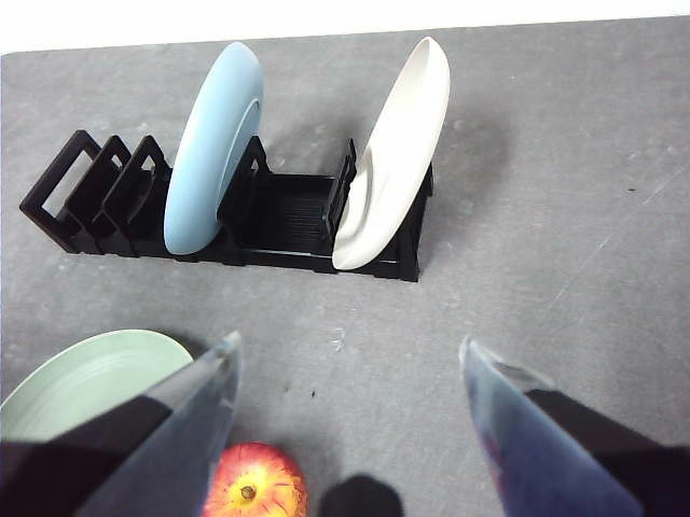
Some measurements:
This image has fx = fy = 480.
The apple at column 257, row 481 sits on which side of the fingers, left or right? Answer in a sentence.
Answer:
To line up with the apple at column 257, row 481, the gripper must shift left.
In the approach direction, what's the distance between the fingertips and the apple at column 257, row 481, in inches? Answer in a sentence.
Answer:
Only counting the approach direction, the apple at column 257, row 481 is forward of the fingertip plane by 4.9 in.
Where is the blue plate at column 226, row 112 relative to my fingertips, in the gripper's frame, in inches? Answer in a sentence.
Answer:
In the gripper's own frame, the offset from the fingertips to the blue plate at column 226, row 112 is 3.7 in left, 1.6 in up and 10.5 in forward.
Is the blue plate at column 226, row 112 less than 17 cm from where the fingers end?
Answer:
no
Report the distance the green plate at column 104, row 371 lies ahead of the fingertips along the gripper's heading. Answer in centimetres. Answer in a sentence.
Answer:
Ignoring sideways offset, the green plate at column 104, row 371 is ahead of the fingertips along the gripper's pointing direction by 26.2 cm.
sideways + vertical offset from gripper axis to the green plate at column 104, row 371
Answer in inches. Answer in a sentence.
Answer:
The in-plane displacement from the gripper axis to the green plate at column 104, row 371 amounts to 8.9 in left and 7.3 in down.
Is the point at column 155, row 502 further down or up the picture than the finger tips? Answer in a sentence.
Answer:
The point at column 155, row 502 is further down in the picture.
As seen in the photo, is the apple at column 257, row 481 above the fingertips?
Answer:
No.
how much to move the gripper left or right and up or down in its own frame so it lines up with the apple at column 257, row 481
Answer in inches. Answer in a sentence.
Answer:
The alignment correction needed for the apple at column 257, row 481 in the gripper frame is 2.4 in left and 6.9 in down.
